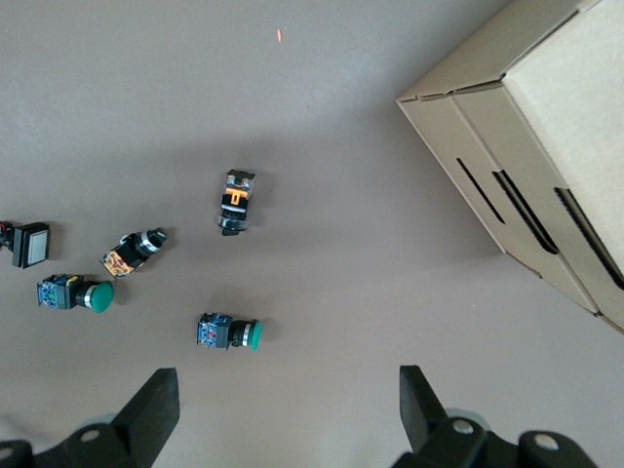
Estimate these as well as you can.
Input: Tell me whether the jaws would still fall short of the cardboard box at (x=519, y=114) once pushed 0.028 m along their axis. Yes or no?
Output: Yes
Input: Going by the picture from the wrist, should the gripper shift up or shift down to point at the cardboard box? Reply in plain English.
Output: Head up to aim at the cardboard box.
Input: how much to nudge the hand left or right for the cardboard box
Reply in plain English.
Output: Should be 0.122 m right.
